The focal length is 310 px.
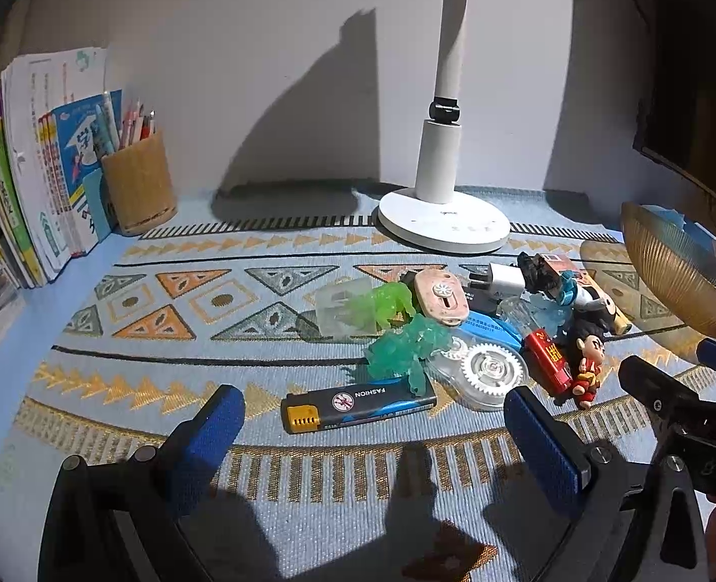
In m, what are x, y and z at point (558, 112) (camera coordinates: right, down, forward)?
(0.302, -0.277, 0.341)

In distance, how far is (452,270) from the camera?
0.276 meters

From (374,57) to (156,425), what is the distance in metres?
0.436

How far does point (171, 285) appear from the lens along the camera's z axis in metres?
0.249

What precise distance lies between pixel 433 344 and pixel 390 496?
0.088 metres

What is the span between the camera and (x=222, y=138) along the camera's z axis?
14.51 inches

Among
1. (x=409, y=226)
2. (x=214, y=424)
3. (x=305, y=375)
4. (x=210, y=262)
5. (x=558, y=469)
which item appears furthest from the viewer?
(x=409, y=226)

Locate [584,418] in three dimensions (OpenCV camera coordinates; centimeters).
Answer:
(14.4, 8.1, 14.7)

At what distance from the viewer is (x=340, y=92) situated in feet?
1.127

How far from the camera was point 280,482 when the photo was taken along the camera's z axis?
0.126 meters

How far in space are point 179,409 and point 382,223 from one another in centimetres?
27.7

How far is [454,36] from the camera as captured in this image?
0.241 metres

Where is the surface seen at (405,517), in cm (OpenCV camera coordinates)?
(2.1, 10.4, 11.4)

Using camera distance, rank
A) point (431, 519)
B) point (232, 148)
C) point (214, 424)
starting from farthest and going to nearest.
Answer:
point (232, 148), point (431, 519), point (214, 424)

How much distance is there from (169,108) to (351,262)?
360 millimetres

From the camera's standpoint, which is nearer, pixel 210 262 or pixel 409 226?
pixel 210 262

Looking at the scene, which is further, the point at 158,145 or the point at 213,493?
the point at 158,145

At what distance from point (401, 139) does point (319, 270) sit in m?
0.241

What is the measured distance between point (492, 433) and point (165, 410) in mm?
192

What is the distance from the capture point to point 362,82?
335mm

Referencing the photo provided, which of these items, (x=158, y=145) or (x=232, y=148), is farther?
(x=232, y=148)

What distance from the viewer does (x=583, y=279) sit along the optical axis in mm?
239

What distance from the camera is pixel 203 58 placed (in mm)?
291
